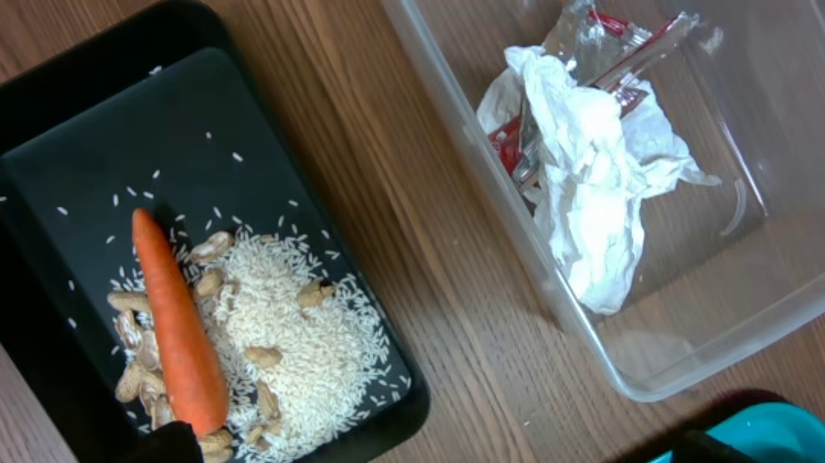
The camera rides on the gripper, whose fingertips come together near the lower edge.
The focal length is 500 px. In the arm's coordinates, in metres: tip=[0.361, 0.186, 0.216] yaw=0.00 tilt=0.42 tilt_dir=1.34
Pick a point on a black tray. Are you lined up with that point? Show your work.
Black tray: at (98, 121)
Going straight down, the gripper lands at: (401, 314)
Offset right in the picture ≈ -0.181 m
Offset up in the picture ≈ 0.116 m
Picture right, in the arm's axes = (cos(yaw), sin(yaw)) = (cos(0.00), sin(0.00)) = (1.000, 0.000)
Picture up, in the arm's axes = (-sin(yaw), cos(yaw)) = (0.000, 1.000)
Move = offset right · picture right + offset up · picture up = -0.181 · (1.000, 0.000) + 0.116 · (0.000, 1.000) = (-0.181, 0.116) m
Goal = tip + move = (0.361, 0.186) + (-0.181, 0.116) = (0.180, 0.302) m
Length of the move = √((-0.181)² + 0.116²) = 0.215 m
Lined up (within 0.02 m)? 0.215 ≥ 0.02, so no
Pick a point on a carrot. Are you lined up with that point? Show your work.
Carrot: at (197, 389)
Going straight down, the gripper lands at: (401, 314)
Offset right in the picture ≈ -0.117 m
Offset up in the picture ≈ -0.039 m
Picture right, in the arm's axes = (cos(yaw), sin(yaw)) = (cos(0.00), sin(0.00)) = (1.000, 0.000)
Picture up, in the arm's axes = (-sin(yaw), cos(yaw)) = (0.000, 1.000)
Move = offset right · picture right + offset up · picture up = -0.117 · (1.000, 0.000) + (-0.039) · (0.000, 1.000) = (-0.117, -0.039) m
Goal = tip + move = (0.361, 0.186) + (-0.117, -0.039) = (0.244, 0.147) m
Length of the move = √((-0.117)² + (-0.039)²) = 0.123 m
Lined up (within 0.02 m)? 0.123 ≥ 0.02, so no
